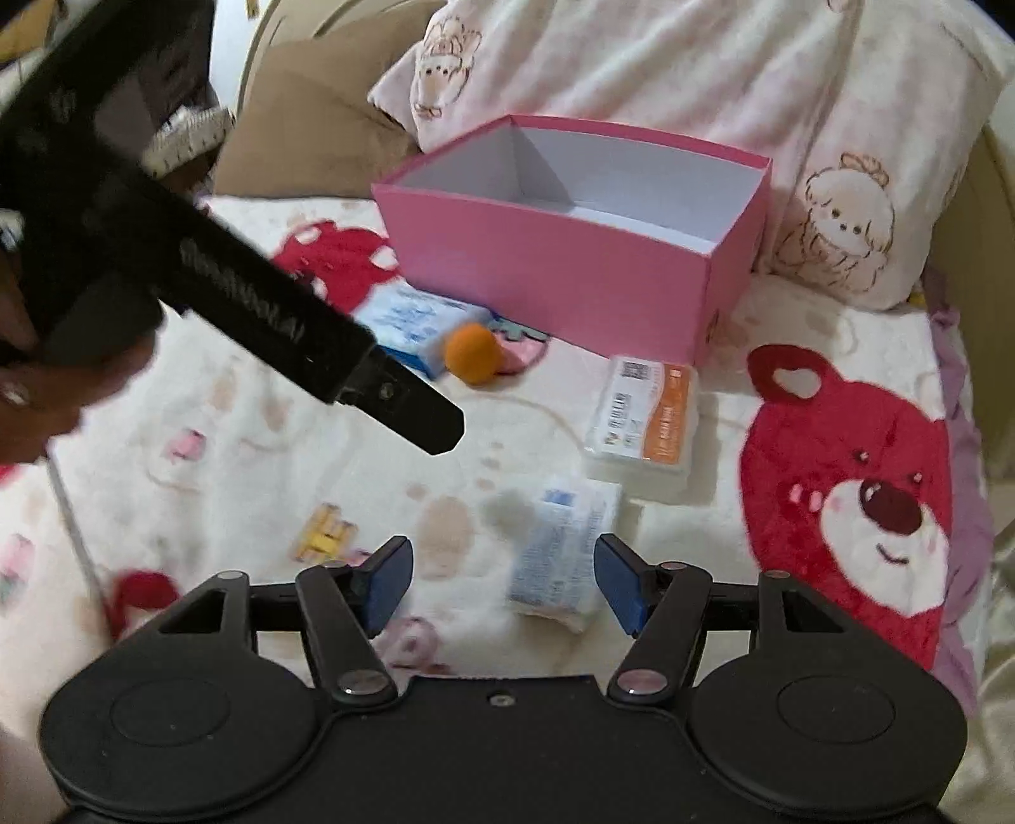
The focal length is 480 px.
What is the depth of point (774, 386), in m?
0.291
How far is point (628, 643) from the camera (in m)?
0.207
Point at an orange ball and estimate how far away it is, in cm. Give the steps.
Position in the image: (474, 355)
Opposite edges: (450, 336), (497, 370)
Size in pixels = sqrt((497 - 450)^2 + (370 - 336)^2) = 58 px
Actual size ≈ 4.1 cm
Depth = focal length * actual size / size in pixels = 480 * 4.1 / 58 = 33.9 cm
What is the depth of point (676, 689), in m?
0.055
